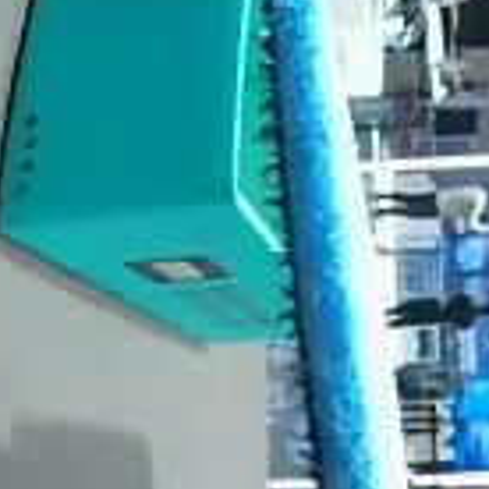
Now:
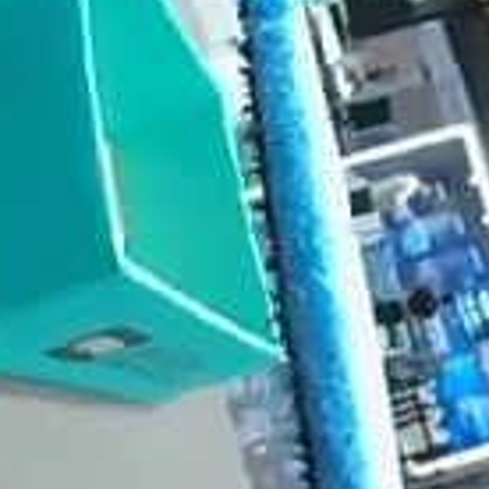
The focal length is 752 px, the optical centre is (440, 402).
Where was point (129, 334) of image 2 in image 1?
[210, 267]
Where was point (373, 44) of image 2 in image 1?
[475, 55]
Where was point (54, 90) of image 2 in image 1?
[208, 10]
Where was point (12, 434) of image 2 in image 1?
[68, 336]
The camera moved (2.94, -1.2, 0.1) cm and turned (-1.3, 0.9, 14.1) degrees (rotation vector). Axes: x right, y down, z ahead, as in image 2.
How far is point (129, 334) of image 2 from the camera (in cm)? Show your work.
In image 1: (210, 267)
Lens distortion: too large to triangulate
Estimated depth ≈ 44.0 cm
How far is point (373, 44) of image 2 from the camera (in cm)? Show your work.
In image 1: (475, 55)
Lens distortion: too large to triangulate
Estimated depth ≈ 643.1 cm
